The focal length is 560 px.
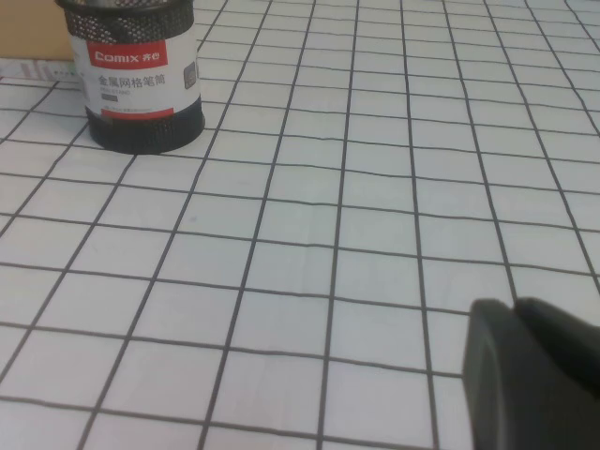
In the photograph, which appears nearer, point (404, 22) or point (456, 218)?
point (456, 218)

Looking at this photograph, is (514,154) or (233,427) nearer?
(233,427)

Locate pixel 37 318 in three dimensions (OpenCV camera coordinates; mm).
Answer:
(-125, 43, 281)

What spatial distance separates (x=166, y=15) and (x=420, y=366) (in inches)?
9.72

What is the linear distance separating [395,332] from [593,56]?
15.92 inches

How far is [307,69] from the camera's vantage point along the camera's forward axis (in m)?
0.499

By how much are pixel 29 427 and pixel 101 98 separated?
213mm

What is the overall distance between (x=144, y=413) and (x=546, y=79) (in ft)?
1.418

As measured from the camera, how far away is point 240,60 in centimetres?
51.1

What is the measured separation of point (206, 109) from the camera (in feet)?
1.452

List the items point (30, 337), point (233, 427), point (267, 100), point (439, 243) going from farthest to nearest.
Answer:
point (267, 100) → point (439, 243) → point (30, 337) → point (233, 427)

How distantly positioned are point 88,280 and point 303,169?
15.7 centimetres

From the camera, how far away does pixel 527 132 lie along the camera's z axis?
0.425m

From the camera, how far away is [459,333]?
0.913ft

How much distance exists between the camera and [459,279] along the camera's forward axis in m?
0.307

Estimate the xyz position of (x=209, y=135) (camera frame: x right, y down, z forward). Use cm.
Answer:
(-6.1, -7.0, 41.4)

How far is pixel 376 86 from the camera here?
1.567 ft

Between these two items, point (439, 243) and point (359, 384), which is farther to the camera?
point (439, 243)

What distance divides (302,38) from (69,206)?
0.992 ft

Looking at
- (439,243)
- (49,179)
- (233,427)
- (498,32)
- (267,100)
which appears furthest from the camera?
(498,32)

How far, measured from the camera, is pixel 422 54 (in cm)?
52.7

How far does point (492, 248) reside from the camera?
12.86 inches

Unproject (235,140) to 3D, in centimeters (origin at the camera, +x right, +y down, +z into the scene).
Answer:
(-4.1, -6.6, 41.0)
